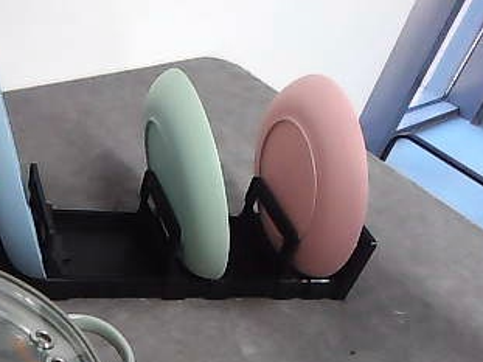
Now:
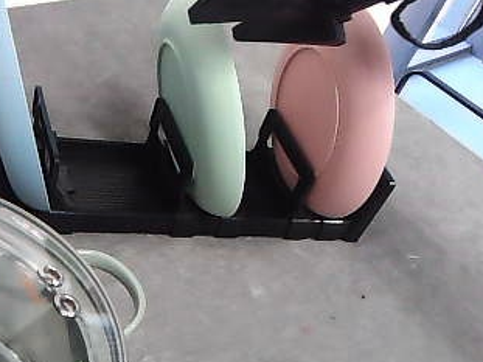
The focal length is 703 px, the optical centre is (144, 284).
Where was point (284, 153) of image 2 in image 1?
[269, 217]
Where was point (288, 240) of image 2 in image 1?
[276, 299]
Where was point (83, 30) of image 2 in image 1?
[77, 109]
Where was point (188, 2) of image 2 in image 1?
[170, 82]
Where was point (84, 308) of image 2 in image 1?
out of view
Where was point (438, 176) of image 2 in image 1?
[422, 234]
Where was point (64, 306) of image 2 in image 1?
out of view
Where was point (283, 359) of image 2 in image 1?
out of view
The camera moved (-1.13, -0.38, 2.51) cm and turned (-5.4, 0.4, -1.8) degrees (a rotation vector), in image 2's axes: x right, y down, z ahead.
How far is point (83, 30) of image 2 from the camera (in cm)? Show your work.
In image 1: (77, 109)
Lens distortion: small
Without the rotation = (77, 109) rotated by (5.4, -0.4, 1.8) degrees = (77, 34)
Parallax in x = 77 − 83 = -6 px, too small to triangulate
Depth ≈ 89.5 cm
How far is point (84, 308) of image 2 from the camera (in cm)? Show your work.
In image 1: out of view, so can't triangulate
Depth ≈ 39.8 cm
